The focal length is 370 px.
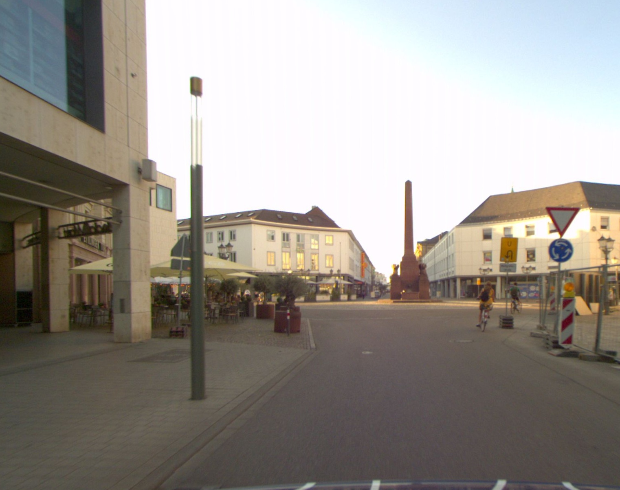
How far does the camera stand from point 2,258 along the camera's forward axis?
18487 millimetres

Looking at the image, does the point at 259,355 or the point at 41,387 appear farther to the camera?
the point at 259,355

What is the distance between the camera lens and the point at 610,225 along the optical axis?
4256 cm

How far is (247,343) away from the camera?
11.4 metres

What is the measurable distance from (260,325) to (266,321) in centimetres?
212

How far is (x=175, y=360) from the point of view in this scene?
8.93 meters

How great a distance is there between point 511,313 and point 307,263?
4082cm

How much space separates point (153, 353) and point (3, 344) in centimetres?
484

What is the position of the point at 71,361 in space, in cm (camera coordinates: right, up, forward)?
(-508, -260, 895)

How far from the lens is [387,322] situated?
16.5 meters

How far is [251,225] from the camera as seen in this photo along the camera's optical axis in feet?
180

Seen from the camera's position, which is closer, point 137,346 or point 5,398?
point 5,398

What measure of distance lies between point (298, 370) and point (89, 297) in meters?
24.9

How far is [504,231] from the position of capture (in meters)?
52.2

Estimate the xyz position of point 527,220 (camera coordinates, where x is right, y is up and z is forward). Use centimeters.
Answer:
(3165, 377, 4967)

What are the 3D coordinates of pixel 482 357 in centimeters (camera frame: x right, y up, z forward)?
(392, -249, 760)

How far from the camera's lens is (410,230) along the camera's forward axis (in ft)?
113

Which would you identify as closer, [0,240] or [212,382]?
[212,382]

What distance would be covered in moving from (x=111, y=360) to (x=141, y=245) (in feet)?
11.6

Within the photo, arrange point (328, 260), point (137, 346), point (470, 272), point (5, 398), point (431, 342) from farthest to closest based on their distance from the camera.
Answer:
point (328, 260), point (470, 272), point (137, 346), point (431, 342), point (5, 398)

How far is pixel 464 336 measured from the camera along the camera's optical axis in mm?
10930

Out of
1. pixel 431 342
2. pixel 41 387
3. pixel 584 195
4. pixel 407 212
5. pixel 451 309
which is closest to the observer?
pixel 41 387

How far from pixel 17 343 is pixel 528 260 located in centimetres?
5464
